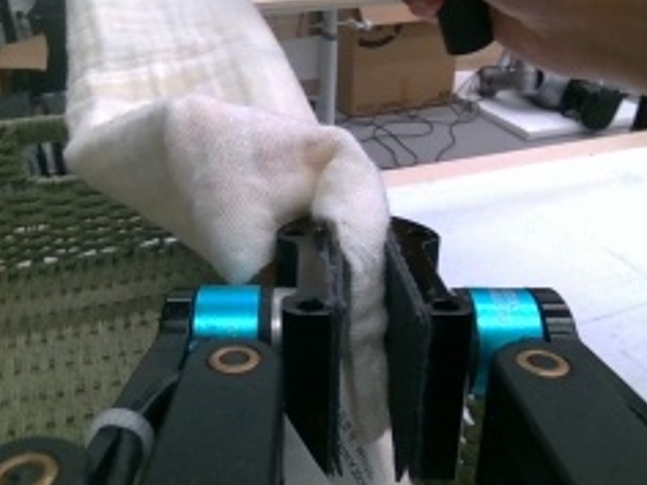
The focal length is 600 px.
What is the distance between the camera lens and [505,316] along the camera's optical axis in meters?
0.086

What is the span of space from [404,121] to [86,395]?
7.916ft

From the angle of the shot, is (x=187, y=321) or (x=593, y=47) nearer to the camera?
(x=187, y=321)

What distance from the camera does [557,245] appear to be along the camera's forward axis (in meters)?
0.501

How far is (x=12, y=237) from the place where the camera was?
430 millimetres

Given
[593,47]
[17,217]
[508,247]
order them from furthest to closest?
[508,247] → [17,217] → [593,47]

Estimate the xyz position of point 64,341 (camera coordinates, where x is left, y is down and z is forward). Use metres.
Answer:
(0.168, 0.064, 0.377)

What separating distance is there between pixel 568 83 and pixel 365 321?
8.920 ft

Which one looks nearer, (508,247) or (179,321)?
(179,321)

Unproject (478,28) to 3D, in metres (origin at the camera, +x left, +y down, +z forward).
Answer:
(-0.072, -0.100, 0.280)

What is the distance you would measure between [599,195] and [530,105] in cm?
228.2

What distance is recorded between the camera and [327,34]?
6.661 ft

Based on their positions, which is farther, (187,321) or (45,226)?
(45,226)

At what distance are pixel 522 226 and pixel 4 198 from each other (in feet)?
1.376

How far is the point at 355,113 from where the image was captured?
8.644 feet

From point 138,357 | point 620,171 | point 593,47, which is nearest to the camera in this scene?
point 593,47

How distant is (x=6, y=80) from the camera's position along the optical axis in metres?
2.368

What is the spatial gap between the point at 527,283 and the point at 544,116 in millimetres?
2318

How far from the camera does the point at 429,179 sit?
63.0 centimetres

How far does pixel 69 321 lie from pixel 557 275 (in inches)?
14.12

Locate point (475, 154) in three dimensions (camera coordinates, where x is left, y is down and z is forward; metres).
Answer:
(-0.583, -0.339, 2.323)

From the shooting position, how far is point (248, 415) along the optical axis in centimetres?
6.3

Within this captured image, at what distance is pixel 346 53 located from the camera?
2523 millimetres
